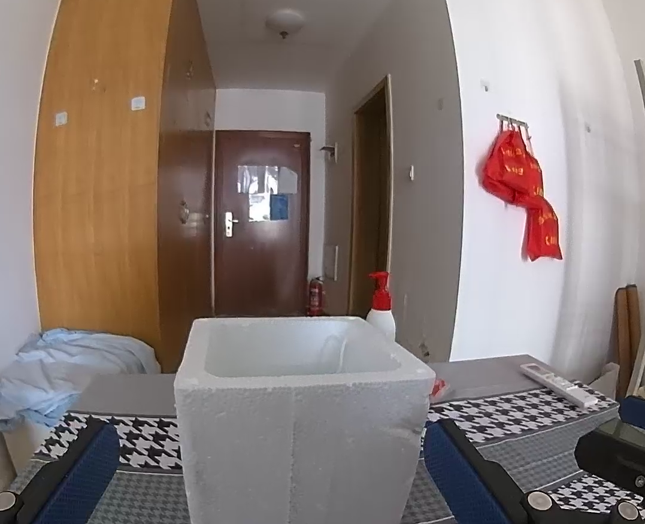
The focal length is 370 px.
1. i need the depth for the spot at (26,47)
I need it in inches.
It's 38.1 inches away.
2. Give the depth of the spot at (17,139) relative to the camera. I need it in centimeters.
Roughly 103.8 centimeters.
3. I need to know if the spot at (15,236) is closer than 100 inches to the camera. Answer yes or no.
yes
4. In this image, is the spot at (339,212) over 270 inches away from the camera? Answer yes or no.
no
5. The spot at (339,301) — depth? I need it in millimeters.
About 3383 millimeters.
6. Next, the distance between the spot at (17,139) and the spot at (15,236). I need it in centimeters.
Straight line: 40.4 centimeters.
